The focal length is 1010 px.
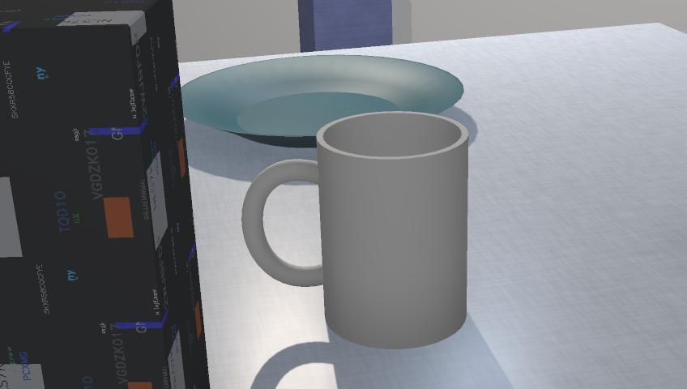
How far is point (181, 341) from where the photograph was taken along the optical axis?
1.215 feet

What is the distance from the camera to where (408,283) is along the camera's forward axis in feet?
1.47

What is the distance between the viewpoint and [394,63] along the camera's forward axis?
33.69 inches

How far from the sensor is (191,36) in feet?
12.36

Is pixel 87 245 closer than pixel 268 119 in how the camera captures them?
Yes

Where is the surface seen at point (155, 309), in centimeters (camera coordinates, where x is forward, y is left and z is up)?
(33.8, 6.3, -3.8)

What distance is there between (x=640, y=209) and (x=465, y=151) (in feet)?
0.65

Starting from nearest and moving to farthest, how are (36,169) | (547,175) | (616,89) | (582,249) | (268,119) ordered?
(36,169) → (582,249) → (547,175) → (268,119) → (616,89)

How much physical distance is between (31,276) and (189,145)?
1.346 ft

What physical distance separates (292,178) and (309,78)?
16.10 inches

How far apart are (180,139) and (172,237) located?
3.9 cm

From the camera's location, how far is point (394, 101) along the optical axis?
0.81 m

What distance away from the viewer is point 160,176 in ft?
1.12

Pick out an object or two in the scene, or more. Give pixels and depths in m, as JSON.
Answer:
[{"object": "plate", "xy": [313, 95], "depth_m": 0.837}]

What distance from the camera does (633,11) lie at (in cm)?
302.5

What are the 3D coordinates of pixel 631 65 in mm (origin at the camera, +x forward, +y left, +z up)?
(906, -258, 116)

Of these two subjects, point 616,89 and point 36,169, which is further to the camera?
point 616,89

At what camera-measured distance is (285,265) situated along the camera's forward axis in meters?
0.48
